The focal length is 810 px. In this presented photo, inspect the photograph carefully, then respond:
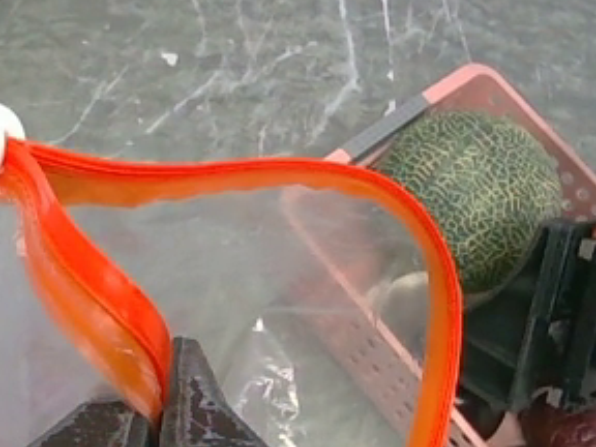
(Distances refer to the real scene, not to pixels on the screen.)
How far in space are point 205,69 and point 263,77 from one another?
1.79 inches

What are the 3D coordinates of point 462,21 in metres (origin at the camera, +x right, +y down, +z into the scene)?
(0.139, -0.173, 0.722)

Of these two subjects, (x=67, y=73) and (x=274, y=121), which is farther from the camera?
(x=274, y=121)

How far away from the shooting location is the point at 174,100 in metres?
0.587

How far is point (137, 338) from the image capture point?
13.0 centimetres

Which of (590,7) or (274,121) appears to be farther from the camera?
(590,7)

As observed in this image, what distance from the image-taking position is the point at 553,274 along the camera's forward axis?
417mm

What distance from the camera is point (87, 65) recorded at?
0.576 metres

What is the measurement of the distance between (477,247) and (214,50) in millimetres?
257

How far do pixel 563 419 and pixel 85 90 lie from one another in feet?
1.263

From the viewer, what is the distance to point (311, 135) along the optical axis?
615 mm

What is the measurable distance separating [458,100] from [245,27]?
176 millimetres

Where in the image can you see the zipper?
[249,181]

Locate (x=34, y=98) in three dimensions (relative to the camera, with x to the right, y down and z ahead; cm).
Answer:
(-18.3, -8.7, 54.9)

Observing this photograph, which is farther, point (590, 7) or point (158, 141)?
point (590, 7)

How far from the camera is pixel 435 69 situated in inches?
27.05

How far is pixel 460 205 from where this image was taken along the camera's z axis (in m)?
0.486

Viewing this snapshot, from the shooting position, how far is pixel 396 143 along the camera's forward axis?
0.527 metres
